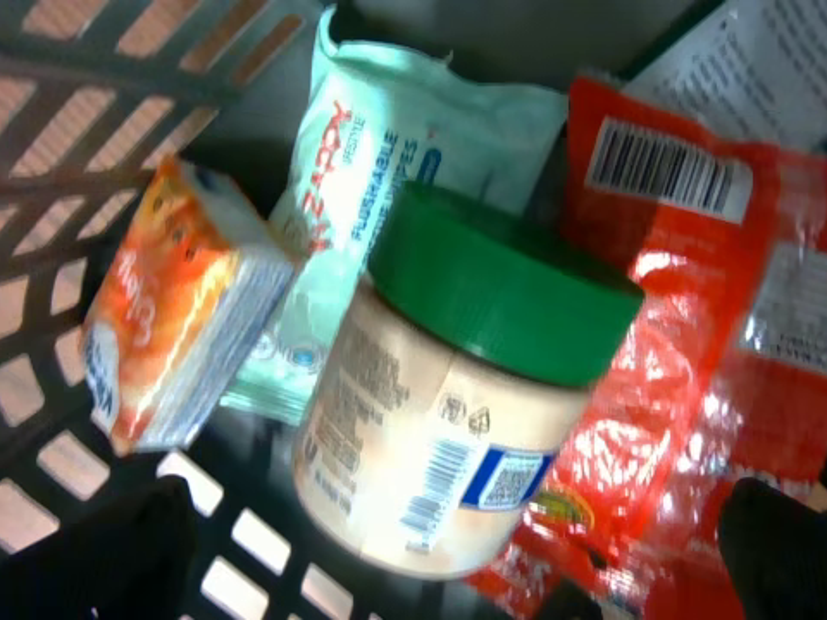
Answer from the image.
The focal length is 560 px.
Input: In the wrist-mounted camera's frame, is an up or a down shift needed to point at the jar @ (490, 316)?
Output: up
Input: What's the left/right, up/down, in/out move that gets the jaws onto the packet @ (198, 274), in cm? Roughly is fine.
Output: left by 7; up by 2; forward by 6
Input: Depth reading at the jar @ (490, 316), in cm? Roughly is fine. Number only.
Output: 11
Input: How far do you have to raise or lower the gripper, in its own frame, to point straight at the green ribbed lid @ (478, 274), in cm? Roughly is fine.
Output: up by 3
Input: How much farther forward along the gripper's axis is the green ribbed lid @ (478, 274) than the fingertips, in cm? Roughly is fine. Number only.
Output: 3
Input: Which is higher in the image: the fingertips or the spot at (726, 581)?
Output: the fingertips
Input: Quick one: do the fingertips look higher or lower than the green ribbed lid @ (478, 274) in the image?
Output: lower
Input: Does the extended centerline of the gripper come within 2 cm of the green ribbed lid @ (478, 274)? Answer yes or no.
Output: no
